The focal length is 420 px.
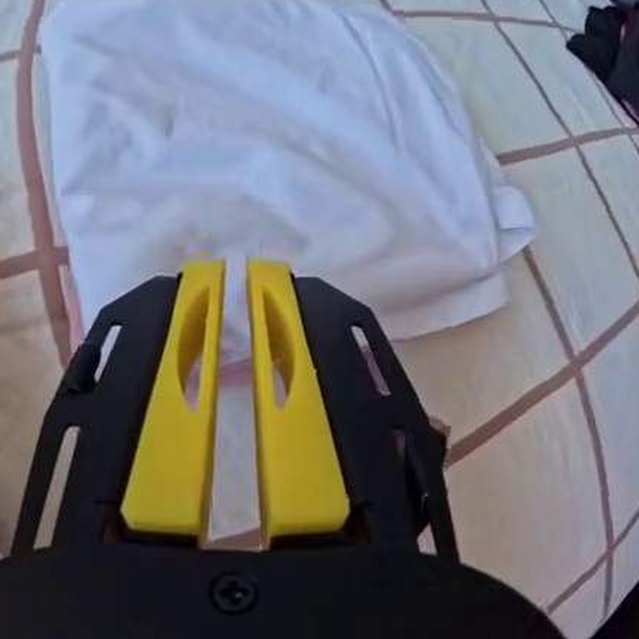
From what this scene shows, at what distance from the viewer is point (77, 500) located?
5.9 cm

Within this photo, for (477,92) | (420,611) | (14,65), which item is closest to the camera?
(420,611)

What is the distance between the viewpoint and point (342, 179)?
25.1 cm

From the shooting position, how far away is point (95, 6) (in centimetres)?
23.1

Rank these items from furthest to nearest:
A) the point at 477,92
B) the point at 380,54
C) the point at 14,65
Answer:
1. the point at 477,92
2. the point at 380,54
3. the point at 14,65

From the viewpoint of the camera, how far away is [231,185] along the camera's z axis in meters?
0.224

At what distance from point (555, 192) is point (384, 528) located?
399mm

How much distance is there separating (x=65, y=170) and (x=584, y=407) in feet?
1.371

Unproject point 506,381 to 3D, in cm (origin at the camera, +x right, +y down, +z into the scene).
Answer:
(13.6, 4.6, 29.6)

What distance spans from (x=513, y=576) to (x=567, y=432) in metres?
0.114

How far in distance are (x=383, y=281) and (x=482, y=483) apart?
0.154m

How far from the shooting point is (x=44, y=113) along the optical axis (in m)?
0.214

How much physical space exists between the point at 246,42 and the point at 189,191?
0.138 meters

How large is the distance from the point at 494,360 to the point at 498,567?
14.7 cm

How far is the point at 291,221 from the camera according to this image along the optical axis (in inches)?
9.11

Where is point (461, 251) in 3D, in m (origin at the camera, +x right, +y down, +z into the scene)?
(0.097, -0.044, 0.280)

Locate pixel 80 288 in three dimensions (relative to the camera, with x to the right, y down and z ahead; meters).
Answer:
(-0.122, -0.014, 0.192)

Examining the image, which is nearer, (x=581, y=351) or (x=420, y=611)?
(x=420, y=611)

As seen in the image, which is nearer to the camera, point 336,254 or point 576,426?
point 336,254

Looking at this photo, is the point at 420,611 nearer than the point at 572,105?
Yes

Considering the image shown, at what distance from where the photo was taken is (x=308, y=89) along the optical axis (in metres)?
0.261

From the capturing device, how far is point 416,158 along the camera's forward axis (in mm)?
279

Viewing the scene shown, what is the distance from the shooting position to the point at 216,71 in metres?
0.244
